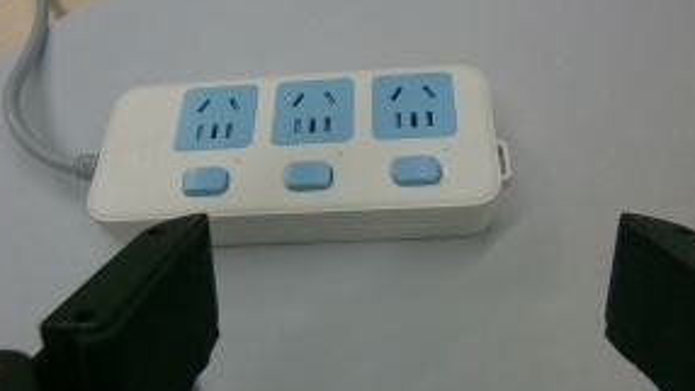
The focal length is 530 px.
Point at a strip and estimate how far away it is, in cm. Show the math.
Location: (300, 151)
Edges: (296, 76), (302, 241)
Size in the image = √((302 - 296)² + (241 - 76)²) = 165 px
Actual size ≈ 7.3 cm
Depth = focal length · actual size / size in the image = 530 · 7.3 / 165 = 23.4 cm
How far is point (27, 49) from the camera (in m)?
0.29
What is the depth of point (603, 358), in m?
0.20
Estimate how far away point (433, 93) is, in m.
0.22
